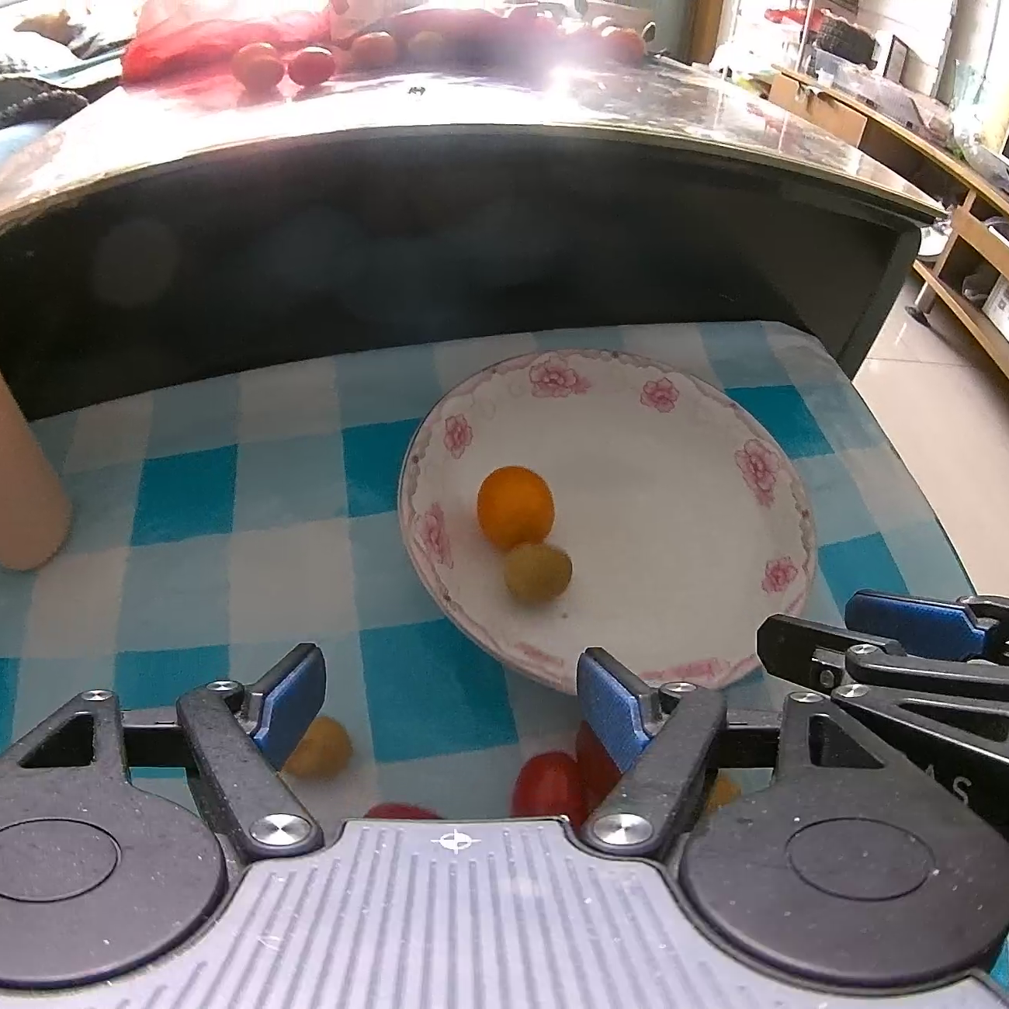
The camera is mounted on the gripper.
<question>Seen by the camera, which item is not farther left, the yellow fruit located at (321, 747) or the orange located at (514, 505)?</question>
<answer>the orange</answer>
<question>Cutting away the image from the top down, is the yellow fruit located at (321, 747) gone before the smaller greenish-yellow fruit located at (538, 573)?</question>
<answer>no</answer>
